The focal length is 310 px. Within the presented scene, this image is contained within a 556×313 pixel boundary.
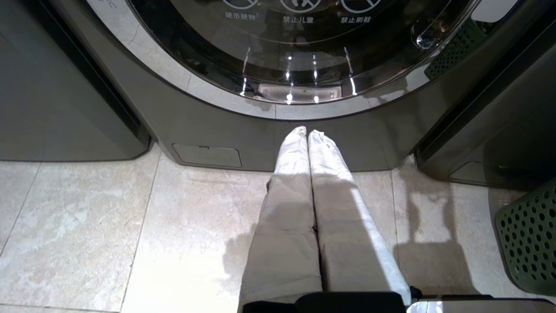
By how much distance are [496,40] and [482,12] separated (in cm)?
7.6

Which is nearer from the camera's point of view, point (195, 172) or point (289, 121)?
point (289, 121)

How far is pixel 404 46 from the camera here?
451 millimetres

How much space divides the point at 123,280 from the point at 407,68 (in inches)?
31.07

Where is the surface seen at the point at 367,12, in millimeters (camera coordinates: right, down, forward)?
(115, -185, 405)

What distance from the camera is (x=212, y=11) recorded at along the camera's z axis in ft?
1.352

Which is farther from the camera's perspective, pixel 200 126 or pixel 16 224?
pixel 16 224

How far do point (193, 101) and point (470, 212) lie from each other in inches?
30.31

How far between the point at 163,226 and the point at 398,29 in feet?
2.336

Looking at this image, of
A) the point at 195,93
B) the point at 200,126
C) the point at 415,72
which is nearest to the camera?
the point at 415,72

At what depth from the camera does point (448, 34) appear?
422mm

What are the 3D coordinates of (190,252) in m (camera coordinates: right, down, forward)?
(-0.224, 0.245, 0.801)

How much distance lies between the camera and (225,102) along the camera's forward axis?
55.7 centimetres

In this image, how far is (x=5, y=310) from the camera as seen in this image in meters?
0.759

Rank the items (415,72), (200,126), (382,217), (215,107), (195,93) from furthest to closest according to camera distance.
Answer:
(382,217) → (200,126) → (215,107) → (195,93) → (415,72)

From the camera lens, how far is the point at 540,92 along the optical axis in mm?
517

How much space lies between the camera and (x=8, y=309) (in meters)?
0.759

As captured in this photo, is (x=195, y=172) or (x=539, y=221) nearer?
(x=539, y=221)

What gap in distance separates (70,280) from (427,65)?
92.2cm

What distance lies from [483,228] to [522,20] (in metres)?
0.594

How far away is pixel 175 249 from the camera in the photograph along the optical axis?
31.67 inches

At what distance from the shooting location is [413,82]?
508mm

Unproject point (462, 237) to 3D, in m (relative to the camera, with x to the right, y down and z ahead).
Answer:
(0.482, 0.213, 0.813)
